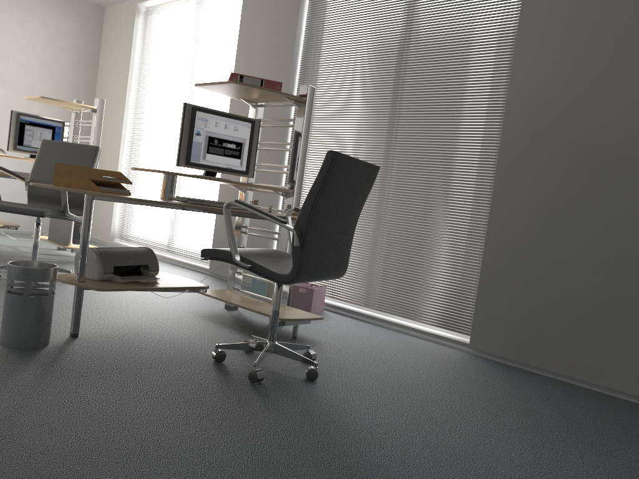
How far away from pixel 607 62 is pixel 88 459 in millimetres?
3228

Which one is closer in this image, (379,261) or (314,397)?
(314,397)

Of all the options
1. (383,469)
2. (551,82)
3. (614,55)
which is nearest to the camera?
(383,469)

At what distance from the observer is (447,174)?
387cm

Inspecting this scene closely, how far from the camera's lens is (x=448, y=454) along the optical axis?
1.95m

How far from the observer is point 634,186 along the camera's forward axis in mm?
3030

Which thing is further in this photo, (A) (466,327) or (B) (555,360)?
(A) (466,327)

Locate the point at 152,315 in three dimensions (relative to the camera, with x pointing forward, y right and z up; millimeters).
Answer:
(3425, -1033, -473)

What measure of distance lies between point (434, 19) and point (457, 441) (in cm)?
304

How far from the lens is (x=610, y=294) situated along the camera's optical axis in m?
3.08

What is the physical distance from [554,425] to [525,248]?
1.27m

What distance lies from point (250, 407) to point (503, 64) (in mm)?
2759

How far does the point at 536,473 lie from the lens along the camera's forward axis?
1.89 m

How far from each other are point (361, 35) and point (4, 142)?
4560 millimetres

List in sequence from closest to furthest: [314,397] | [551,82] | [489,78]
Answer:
1. [314,397]
2. [551,82]
3. [489,78]

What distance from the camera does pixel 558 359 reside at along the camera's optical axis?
3.25 meters

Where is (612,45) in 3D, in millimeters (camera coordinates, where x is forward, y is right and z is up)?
(3135, 1660, 1098)

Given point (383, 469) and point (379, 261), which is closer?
point (383, 469)

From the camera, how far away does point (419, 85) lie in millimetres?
4045

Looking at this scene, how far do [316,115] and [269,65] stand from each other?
74cm

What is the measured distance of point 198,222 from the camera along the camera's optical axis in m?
5.93

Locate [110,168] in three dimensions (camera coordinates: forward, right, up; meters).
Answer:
(6.85, -2.58, 0.88)

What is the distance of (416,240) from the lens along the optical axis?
13.1 feet
